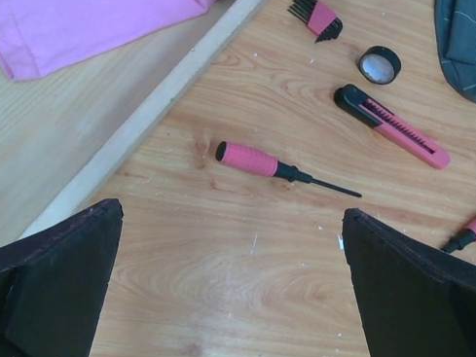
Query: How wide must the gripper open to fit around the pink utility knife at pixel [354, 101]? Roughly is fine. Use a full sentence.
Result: The span of the pink utility knife at pixel [354, 101] from edge to edge is 25 mm.
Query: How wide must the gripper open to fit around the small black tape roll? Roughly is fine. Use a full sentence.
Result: The span of the small black tape roll from edge to edge is 40 mm.
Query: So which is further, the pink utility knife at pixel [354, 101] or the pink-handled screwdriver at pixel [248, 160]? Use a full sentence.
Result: Between the pink utility knife at pixel [354, 101] and the pink-handled screwdriver at pixel [248, 160], the more distant from the lens is the pink utility knife.
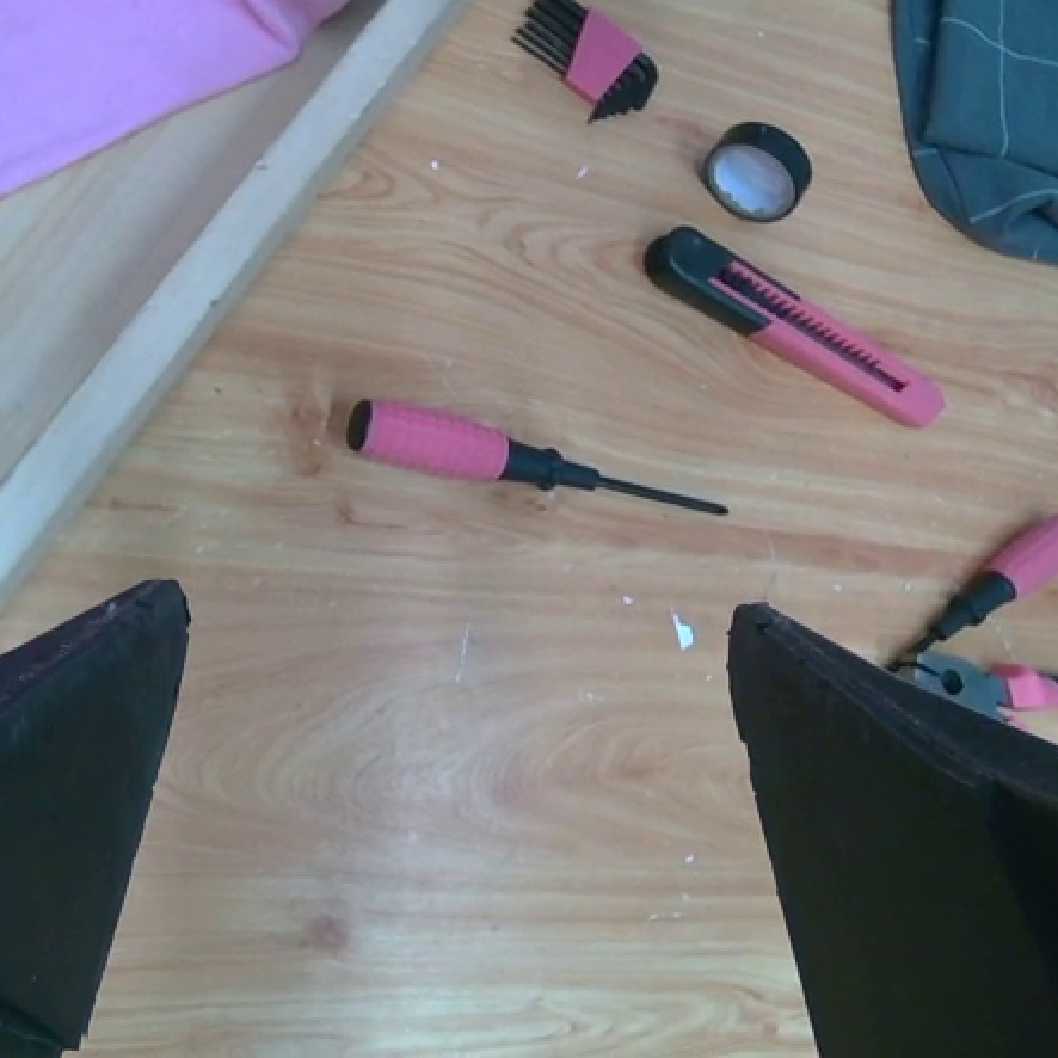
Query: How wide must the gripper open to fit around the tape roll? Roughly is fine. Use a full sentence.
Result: The span of the tape roll from edge to edge is 40 mm.
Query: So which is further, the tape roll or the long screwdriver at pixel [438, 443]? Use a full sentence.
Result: Between the tape roll and the long screwdriver at pixel [438, 443], the more distant from the lens is the tape roll.
